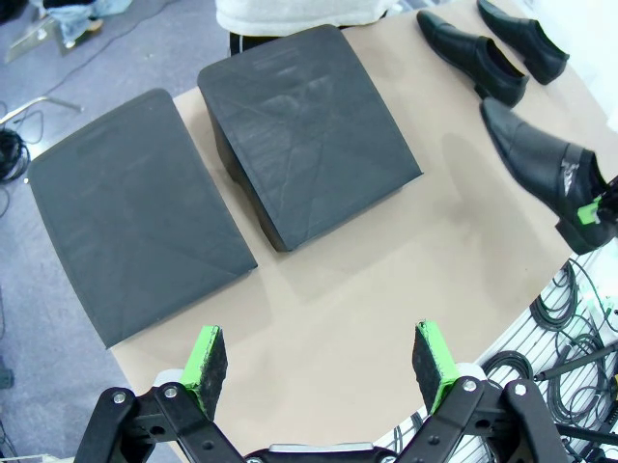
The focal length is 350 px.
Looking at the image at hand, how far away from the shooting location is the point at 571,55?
697 millimetres

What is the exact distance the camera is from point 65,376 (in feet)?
3.652

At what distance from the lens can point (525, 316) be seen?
2.092ft

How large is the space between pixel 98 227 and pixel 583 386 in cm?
103.8

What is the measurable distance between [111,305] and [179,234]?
0.117m

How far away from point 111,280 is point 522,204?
64.0 cm

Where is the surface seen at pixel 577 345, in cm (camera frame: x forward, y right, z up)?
(62.6, 64.8, -26.7)

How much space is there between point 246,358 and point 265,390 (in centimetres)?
4.9

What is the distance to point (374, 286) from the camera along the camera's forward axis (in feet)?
1.540

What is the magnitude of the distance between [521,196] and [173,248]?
564mm

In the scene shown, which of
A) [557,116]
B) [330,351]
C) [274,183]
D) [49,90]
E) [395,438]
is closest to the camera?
[274,183]

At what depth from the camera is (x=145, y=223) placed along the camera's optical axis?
0.367m

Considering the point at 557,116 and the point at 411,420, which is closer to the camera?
the point at 411,420

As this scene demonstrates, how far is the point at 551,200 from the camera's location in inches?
15.13

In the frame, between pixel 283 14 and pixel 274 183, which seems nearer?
pixel 274 183

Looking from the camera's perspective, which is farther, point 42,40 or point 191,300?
point 42,40

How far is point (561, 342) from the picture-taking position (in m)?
0.631

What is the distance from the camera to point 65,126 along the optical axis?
1393mm

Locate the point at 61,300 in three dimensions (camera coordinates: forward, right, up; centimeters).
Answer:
(118.8, -103.7, -27.6)

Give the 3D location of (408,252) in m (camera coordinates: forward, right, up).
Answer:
(0.487, 0.145, -0.025)

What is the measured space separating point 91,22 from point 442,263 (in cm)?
230.9

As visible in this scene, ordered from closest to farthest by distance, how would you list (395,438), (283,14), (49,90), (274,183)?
(274,183) → (283,14) → (395,438) → (49,90)

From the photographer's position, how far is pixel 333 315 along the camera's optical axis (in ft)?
1.488
